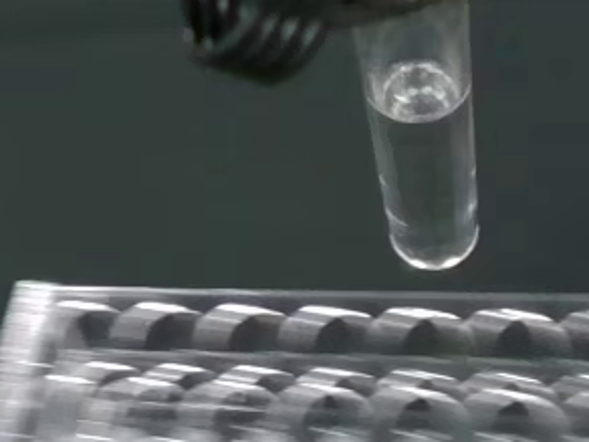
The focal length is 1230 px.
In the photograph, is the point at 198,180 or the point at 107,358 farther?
the point at 198,180

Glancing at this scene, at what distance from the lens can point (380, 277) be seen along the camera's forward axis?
428 mm

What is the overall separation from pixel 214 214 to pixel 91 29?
0.12m

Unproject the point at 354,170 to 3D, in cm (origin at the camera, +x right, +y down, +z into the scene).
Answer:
(2.2, -1.9, 45.9)

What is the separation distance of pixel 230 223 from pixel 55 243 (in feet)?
0.21

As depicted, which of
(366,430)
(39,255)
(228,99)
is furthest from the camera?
(228,99)

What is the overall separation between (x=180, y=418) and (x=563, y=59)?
20.7cm

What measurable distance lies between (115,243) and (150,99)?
72mm

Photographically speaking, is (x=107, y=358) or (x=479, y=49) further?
(x=479, y=49)

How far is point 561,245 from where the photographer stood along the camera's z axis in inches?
16.88

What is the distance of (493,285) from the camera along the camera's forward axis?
0.42m

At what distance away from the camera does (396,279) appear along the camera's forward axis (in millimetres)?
427

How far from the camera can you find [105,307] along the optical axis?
14.97 inches

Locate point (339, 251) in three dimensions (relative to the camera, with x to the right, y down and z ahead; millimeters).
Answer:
(16, 11, 438)

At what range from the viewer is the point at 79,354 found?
38.7cm

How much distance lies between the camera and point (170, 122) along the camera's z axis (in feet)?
1.58

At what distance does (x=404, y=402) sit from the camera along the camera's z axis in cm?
39.5

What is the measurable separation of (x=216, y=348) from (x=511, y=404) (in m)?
0.10

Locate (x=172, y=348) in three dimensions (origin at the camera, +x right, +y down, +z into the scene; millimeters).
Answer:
(-41, 43, 409)

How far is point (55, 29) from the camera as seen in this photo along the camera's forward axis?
0.52m

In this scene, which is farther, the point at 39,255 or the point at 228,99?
the point at 228,99

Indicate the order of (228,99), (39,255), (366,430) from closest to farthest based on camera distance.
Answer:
1. (366,430)
2. (39,255)
3. (228,99)

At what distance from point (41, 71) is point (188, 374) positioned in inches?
6.63
